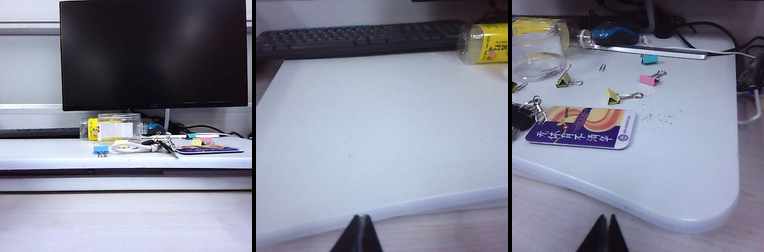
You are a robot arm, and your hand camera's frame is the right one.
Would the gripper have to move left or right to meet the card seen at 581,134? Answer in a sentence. The card seen at 581,134 is positioned to the gripper's left.
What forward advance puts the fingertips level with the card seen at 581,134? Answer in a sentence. Measured along the approach axis, the fingertips are short of the card seen at 581,134 by 14.7 centimetres.
